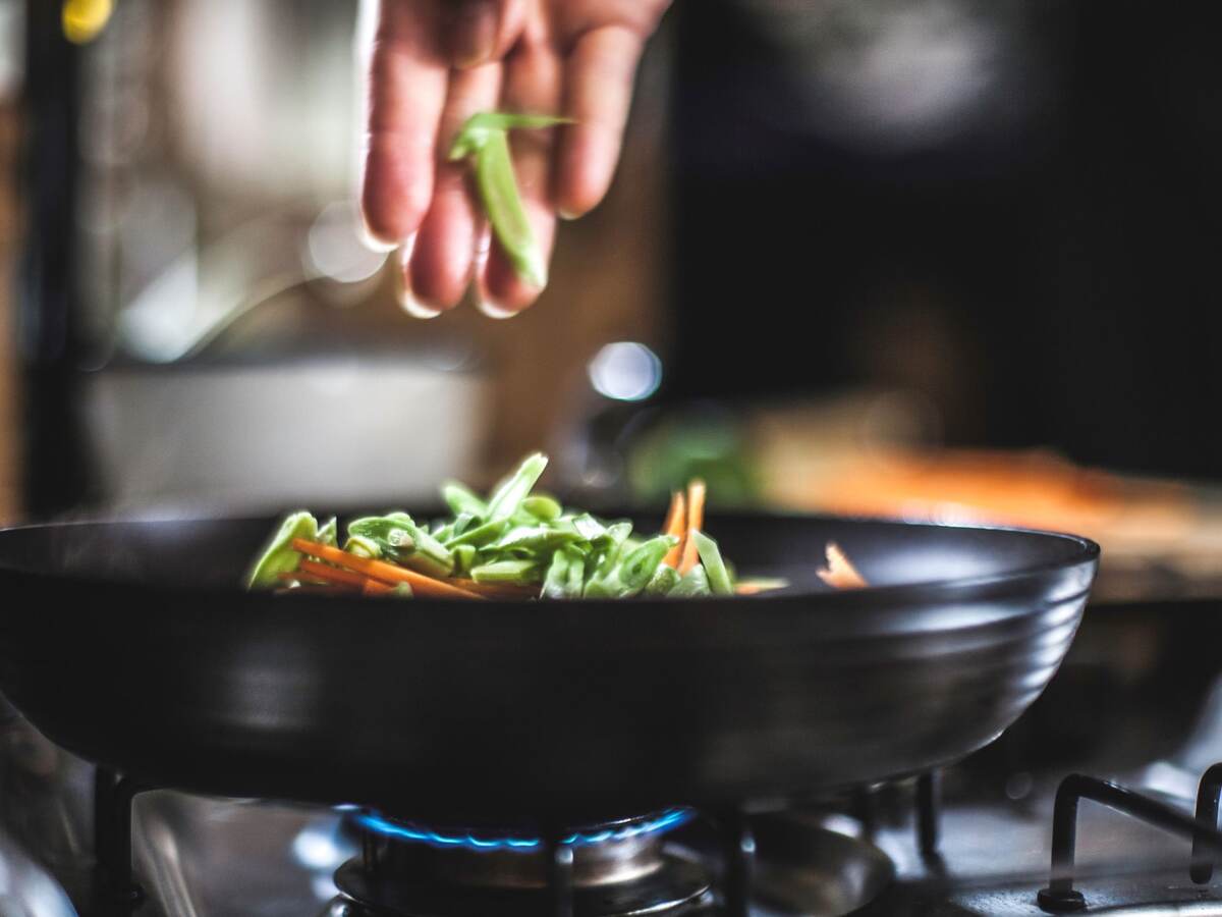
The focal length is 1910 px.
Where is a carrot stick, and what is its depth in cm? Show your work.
Pixel: (381, 570)
Edge pixels: (293, 543), (482, 597)
Apparent size = √((482 − 293)² + (597 − 543)²) = 197 px
True size ≈ 4.9 cm
Depth = focal length × true size ÷ apparent size = 1910 × 4.9 ÷ 197 = 47.5 cm
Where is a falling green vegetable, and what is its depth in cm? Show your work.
Pixel: (503, 184)
Edge pixels: (485, 111), (528, 282)
Apparent size = √((528 − 485)² + (282 − 111)²) = 176 px
True size ≈ 4.9 cm
Depth = focal length × true size ÷ apparent size = 1910 × 4.9 ÷ 176 = 53.2 cm
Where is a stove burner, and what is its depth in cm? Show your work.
Pixel: (524, 843)
Edge pixels: (360, 825), (690, 818)
Apparent size = √((690 − 360)² + (825 − 818)²) = 330 px
True size ≈ 8.2 cm
Depth = focal length × true size ÷ apparent size = 1910 × 8.2 ÷ 330 = 47.5 cm
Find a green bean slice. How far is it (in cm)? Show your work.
Pixel: (281, 551)
Edge pixels: (253, 588), (310, 514)
Apparent size = √((310 − 253)² + (588 − 514)²) = 93 px
True size ≈ 2.4 cm
Depth = focal length × true size ÷ apparent size = 1910 × 2.4 ÷ 93 = 49.3 cm
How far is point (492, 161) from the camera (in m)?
0.53
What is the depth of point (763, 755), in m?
0.40
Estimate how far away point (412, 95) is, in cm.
52.7
